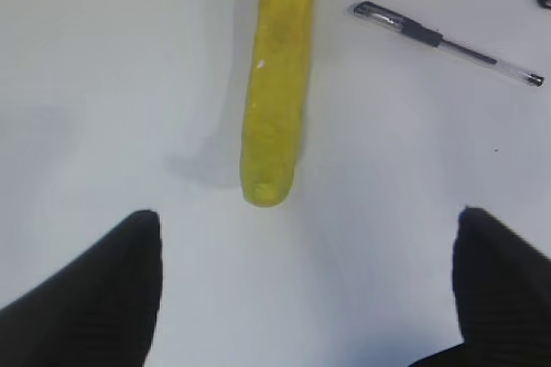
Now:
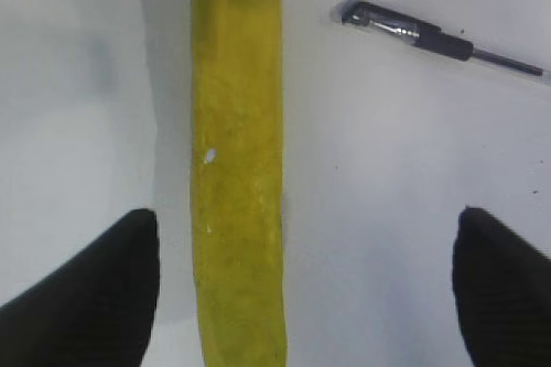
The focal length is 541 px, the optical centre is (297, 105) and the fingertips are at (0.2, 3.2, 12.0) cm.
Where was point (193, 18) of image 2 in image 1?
out of view
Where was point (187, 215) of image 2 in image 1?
[243, 104]
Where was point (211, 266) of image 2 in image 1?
[252, 124]
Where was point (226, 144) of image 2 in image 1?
[271, 58]
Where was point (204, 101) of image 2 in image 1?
[260, 33]
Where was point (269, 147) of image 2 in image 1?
[298, 61]
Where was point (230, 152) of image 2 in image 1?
[273, 62]
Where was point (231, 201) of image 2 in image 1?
[270, 90]
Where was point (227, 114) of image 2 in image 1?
[274, 40]
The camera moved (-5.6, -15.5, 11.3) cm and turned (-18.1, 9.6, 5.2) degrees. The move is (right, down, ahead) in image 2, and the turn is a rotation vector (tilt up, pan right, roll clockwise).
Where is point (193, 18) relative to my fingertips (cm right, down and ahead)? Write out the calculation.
Same point in image 1: out of view, so can't triangulate
Depth ≈ 21.2 cm
Right of the camera = (x − centre x) × depth ÷ focal length = (193 − 297) × 21.2 ÷ 541 = -4.1 cm
Down from the camera = (y − centre y) × depth ÷ focal length = (18 − 105) × 21.2 ÷ 541 = -3.4 cm
From the fingertips = (right, down, depth) − fingertips = (-4.1, -3.4, 21.2) − (0.2, 3.2, 12.0) = (-4.3, -6.6, 9.2) cm
Between the fingers? no
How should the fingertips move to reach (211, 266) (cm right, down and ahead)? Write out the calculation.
Same point in image 1: (252, 124)
Lens distortion: small
Corrected for the turn = (252, 124) rotated by (18.1, -9.6, -5.2) degrees = (148, -44)
Parallax in y = -44 − 266 = -310 px
Pixels from centre = -44 − 105 = -149 px
Depth = (focal length × move down − pixels from centre × move ahead) ÷ parallax = (541 × (-15.5) − (-149) × 11.3) ÷ (-310) = (-8385.5 − (-1683.7)) ÷ (-310) = -6701.8 ÷ (-310) = 21.6 cm
Right of the camera = (x − centre x) × depth ÷ focal length = (211 − 297) × 21.6 ÷ 541 = -3.4 cm
Down from the camera = (y − centre y) × depth ÷ focal length = (266 − 105) × 21.6 ÷ 541 = 6.4 cm
From the fingertips = (right, down, depth) − fingertips = (-3.4, 6.4, 21.6) − (0.2, 3.2, 12.0) = (-3.6, 3.2, 9.6) cm
Between the fingers? no
